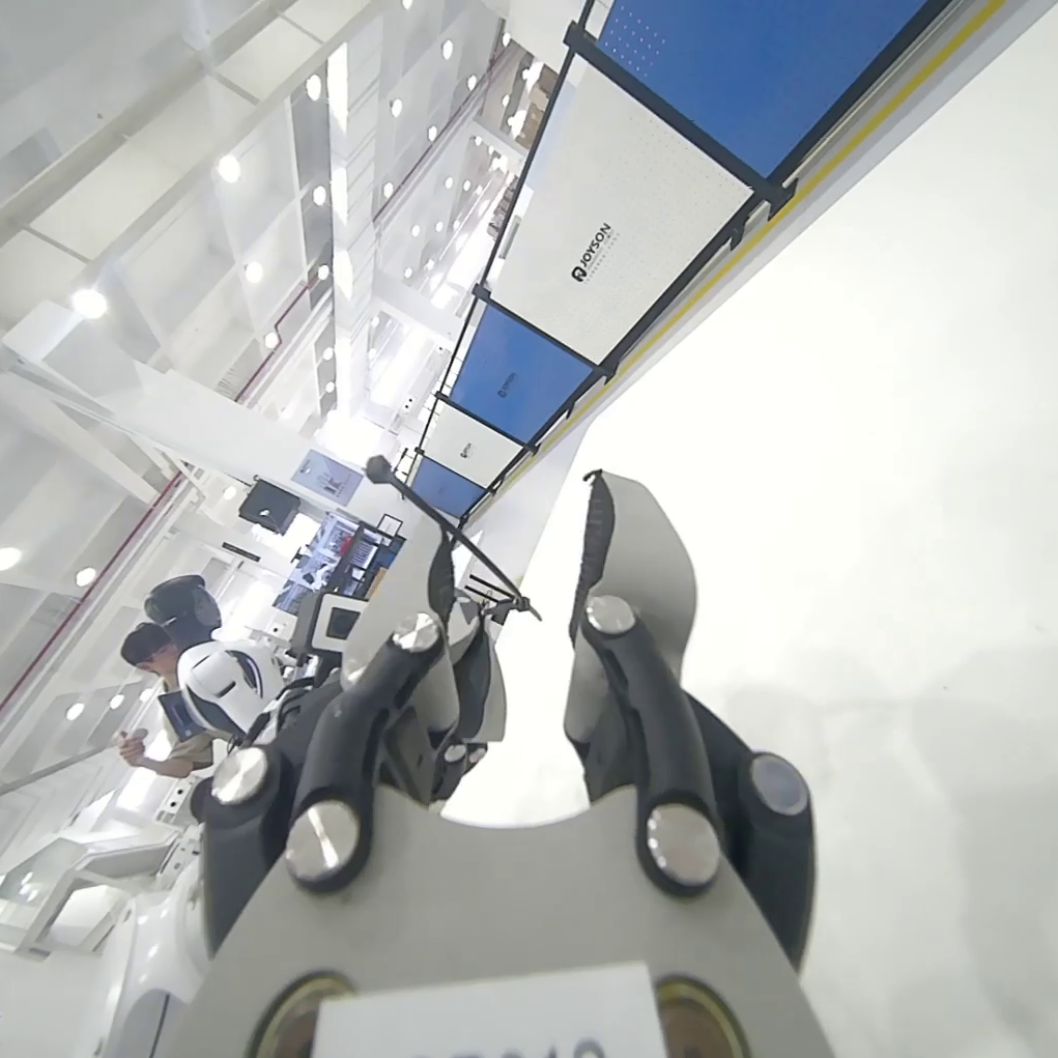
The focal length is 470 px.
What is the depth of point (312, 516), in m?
4.424
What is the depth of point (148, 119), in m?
3.988
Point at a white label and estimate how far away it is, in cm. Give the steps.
Location: (582, 1031)
Endpoints: (316, 1028), (660, 1028)
Span in pixels = 660 - 316 = 344 px
Physical span ~ 3.4 cm
Depth = focal length * physical span / span in pixels = 470 * 3.4 / 344 = 4.6 cm
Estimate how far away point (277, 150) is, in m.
4.888
